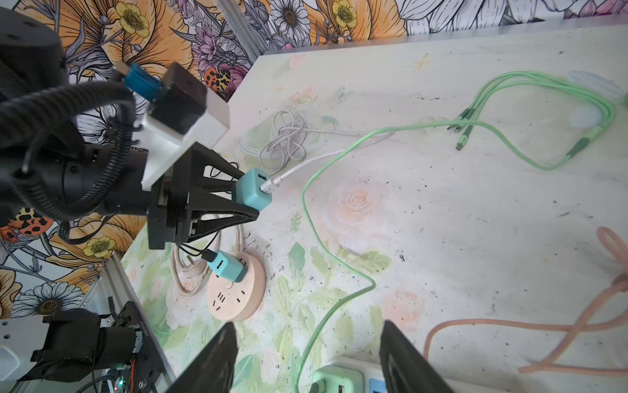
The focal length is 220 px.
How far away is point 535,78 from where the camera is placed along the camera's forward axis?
0.959ft

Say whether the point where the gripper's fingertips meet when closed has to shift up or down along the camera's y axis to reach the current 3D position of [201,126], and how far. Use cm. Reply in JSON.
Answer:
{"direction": "up", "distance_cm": 10.4}

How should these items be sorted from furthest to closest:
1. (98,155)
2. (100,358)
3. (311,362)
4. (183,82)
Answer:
(100,358) → (311,362) → (98,155) → (183,82)

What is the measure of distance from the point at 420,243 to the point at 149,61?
728 millimetres

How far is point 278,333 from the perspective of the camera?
31.6 cm

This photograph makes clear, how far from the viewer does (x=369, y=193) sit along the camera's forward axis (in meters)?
0.337

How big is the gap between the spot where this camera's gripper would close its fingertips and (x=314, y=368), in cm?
22.9

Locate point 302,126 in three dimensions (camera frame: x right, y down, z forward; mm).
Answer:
(-12, -163, 470)

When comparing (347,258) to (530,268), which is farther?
(347,258)

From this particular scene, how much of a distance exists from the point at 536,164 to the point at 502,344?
7.56 inches

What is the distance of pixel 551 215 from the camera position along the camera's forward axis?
9.13 inches

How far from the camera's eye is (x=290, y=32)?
627mm

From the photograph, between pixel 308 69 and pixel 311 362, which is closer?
pixel 311 362

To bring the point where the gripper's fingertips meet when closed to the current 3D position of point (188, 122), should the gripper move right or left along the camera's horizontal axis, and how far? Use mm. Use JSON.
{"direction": "left", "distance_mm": 80}

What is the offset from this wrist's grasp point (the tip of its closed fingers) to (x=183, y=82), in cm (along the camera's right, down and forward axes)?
(-8.0, -12.7, 4.8)

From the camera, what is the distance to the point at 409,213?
299 millimetres

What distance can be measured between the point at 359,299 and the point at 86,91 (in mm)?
297

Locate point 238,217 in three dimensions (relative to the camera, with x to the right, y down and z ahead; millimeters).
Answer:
(-78, 11, 248)

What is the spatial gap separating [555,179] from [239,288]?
1.376 ft

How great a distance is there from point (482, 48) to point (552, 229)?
28.4cm

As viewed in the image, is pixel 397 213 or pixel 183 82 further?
pixel 397 213

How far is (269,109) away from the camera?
55.7 cm

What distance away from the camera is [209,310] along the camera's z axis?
1.277 feet

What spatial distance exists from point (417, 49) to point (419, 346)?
45.9cm

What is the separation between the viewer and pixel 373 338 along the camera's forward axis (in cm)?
26.0

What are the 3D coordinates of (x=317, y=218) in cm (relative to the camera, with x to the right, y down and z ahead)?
(1.5, 1.6, 36.2)

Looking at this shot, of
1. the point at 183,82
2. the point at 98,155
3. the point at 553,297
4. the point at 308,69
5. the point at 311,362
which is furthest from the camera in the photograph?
the point at 308,69
